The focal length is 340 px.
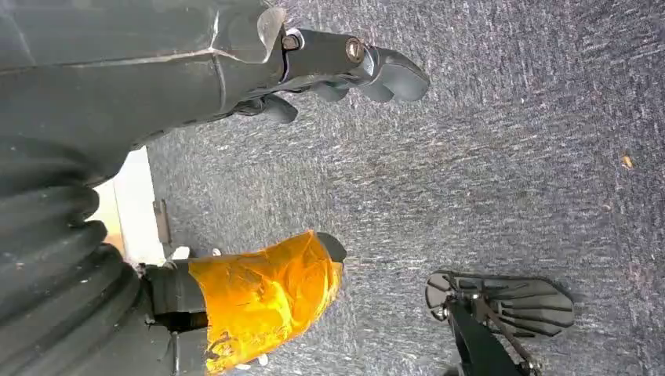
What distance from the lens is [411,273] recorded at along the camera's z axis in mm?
647

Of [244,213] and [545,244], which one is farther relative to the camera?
[244,213]

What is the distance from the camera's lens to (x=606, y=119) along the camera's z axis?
0.46 meters

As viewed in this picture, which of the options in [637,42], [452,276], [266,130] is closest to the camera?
[637,42]

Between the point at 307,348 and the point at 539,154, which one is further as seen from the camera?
the point at 307,348

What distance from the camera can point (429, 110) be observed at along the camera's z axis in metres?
0.59

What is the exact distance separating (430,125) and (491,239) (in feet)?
0.72

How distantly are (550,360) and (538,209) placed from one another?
245 mm

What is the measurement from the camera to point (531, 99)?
50.3 cm

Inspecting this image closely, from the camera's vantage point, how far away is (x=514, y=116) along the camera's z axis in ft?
1.70

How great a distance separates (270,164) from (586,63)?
0.63m

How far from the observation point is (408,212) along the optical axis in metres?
0.64

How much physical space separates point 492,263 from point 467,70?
0.32m

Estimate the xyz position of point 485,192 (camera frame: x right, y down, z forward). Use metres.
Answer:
(0.243, 0.004, 0.555)

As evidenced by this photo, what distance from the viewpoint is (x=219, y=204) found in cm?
95.0

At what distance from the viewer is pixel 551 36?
480 mm

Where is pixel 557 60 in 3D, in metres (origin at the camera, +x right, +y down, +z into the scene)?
(0.317, -0.186, 0.479)

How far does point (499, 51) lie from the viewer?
20.43 inches

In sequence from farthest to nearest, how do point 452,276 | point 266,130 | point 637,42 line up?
point 266,130 → point 452,276 → point 637,42

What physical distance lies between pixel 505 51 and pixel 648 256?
350mm

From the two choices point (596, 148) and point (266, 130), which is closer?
point (596, 148)

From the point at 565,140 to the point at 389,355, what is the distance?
51.8cm

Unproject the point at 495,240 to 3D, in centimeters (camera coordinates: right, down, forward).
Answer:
(26.0, 8.5, 55.4)
